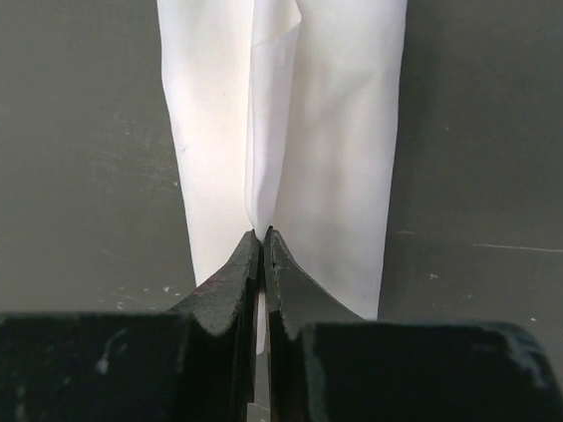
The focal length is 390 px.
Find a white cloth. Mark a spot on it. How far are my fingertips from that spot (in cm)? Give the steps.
Where the fingertips would meet: pixel (263, 240), depth ≈ 14.9 cm
White cloth: pixel (283, 34), depth ≈ 13.2 cm
Forward = object depth − fingertip depth = 13.2 − 14.9 = -1.7 cm
Right of the fingertips ≈ 0.7 cm
Down from the fingertips ≈ -7.2 cm
Total distance = √(forward² + right² + down²) = √((-1.7)² + 0.7² + (-7.2)²) = 7.4 cm
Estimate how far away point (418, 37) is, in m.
0.14
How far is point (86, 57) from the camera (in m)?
0.16
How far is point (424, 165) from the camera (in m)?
0.16
